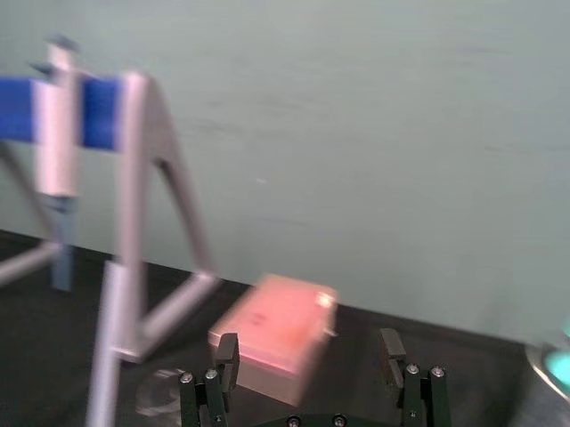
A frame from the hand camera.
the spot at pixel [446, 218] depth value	61.5 cm
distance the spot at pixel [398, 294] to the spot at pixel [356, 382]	40.7 cm
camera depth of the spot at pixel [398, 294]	70.3 cm
